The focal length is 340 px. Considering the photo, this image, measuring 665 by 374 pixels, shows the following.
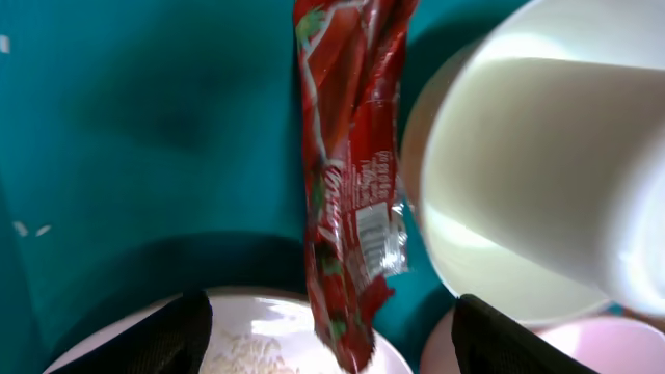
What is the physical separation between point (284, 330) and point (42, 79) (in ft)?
0.45

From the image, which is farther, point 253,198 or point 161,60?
point 253,198

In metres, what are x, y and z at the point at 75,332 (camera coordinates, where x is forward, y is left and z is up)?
(0.146, 0.113, -0.063)

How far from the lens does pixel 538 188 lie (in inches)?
3.37

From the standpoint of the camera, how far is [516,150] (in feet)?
0.30

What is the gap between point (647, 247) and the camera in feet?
0.23

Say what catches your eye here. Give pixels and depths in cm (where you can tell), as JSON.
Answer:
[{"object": "white cup", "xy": [540, 167], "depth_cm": 8.5}, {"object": "red wrapper", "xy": [348, 177]}]

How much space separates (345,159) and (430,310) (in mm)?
111

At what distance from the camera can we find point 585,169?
76mm

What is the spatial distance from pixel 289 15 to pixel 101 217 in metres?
0.11

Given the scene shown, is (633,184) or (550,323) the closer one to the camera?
(633,184)

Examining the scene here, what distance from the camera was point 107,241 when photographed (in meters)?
0.14

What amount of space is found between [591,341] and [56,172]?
223mm

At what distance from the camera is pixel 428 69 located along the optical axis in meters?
0.14

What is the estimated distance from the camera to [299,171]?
142mm

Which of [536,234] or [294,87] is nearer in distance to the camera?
[536,234]

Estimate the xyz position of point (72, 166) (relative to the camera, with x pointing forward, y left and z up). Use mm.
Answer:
(126, 99, 8)

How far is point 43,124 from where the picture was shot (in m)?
0.12
